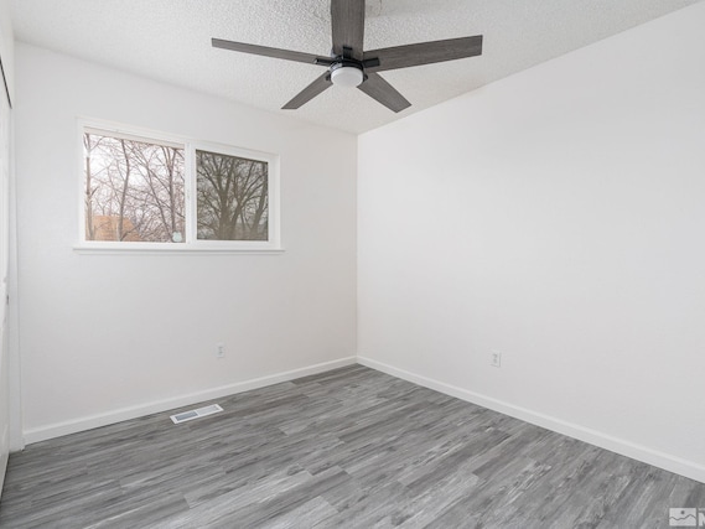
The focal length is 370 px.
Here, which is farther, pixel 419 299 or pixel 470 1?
pixel 419 299

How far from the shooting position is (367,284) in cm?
415

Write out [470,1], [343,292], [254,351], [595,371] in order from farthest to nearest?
[343,292] > [254,351] > [595,371] > [470,1]

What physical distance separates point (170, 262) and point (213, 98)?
142 centimetres

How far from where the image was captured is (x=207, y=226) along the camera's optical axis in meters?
3.23

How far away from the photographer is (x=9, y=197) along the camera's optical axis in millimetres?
2258

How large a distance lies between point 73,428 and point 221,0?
113 inches

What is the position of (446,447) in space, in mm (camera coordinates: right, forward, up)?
(607, 2406, -1184)

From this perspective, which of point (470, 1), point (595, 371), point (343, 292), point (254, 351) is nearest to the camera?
point (470, 1)

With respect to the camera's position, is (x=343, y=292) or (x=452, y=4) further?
(x=343, y=292)

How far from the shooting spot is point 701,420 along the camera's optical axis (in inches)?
81.4

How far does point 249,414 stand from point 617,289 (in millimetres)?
2713

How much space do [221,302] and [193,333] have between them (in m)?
0.33

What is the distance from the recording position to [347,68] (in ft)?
6.08

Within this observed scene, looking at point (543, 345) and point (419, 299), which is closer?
point (543, 345)

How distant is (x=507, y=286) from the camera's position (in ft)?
9.58

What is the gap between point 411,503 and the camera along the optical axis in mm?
1864

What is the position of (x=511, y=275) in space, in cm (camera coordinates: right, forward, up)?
(123, 290, -9)

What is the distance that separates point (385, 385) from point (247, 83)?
2878mm

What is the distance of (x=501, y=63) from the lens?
8.79ft

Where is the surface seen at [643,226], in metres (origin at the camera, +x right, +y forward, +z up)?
(1.75, 2.26, 0.23)

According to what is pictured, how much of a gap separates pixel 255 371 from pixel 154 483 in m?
1.47

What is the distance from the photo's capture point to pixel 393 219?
384cm
